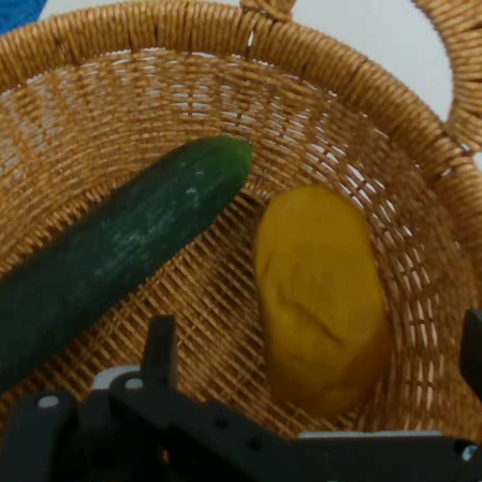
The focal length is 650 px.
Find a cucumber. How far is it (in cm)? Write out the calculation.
Location: (61, 291)
Edges: (14, 267), (72, 340)
Span in pixels = sqrt((72 - 14)^2 + (340 - 267)^2) = 93 px
Actual span ≈ 3.8 cm
Distance = focal length * actual span / span in pixels = 650 * 3.8 / 93 = 26.6 cm
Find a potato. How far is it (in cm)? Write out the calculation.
Location: (319, 295)
Edges: (308, 185), (336, 417)
Span in pixels = sqrt((336 - 308)^2 + (417 - 185)^2) = 234 px
Actual span ≈ 9.1 cm
Distance = focal length * actual span / span in pixels = 650 * 9.1 / 234 = 25.3 cm
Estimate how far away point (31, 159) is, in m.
0.312
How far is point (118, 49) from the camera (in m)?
0.289
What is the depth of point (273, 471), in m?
0.100
